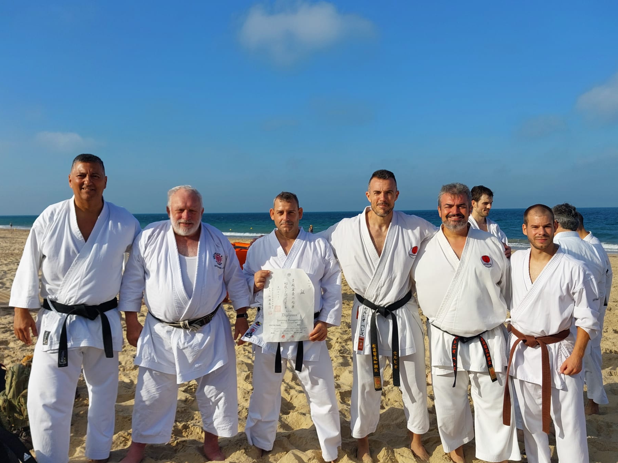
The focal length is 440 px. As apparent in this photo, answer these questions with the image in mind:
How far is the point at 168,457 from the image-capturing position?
3.28 meters

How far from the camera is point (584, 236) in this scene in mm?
4496

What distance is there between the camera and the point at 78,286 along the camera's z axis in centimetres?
297

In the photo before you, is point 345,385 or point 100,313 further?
point 345,385

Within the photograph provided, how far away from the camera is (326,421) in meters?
3.25

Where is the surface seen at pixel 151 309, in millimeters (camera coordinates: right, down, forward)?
(-1153, 568, 3169)

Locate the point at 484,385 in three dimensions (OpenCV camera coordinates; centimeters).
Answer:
(127, 112, 314)

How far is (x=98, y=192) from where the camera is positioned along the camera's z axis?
309 centimetres

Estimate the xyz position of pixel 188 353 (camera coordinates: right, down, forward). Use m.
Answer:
(-0.86, 0.87, 3.10)

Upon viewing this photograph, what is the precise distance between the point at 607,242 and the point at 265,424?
27.2 metres

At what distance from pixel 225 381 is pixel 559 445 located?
2.39 meters

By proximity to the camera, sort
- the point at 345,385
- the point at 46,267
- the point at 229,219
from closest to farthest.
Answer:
the point at 46,267 < the point at 345,385 < the point at 229,219

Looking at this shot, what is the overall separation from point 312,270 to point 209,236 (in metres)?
0.83

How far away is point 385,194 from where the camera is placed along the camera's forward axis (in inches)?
133

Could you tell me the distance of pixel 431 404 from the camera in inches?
170

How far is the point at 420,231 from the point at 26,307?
2915 millimetres

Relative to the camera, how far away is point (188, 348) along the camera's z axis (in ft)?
10.2

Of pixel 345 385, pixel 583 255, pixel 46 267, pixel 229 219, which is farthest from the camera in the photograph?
pixel 229 219

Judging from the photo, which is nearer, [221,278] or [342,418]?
[221,278]

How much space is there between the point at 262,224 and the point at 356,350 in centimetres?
5171

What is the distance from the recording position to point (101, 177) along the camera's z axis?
3113 mm

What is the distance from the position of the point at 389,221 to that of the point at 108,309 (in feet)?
7.24

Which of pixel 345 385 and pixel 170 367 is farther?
pixel 345 385
